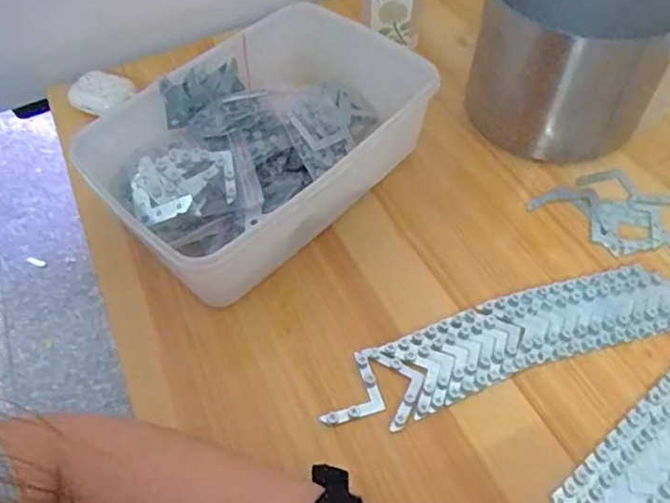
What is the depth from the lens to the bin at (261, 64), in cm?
47.2
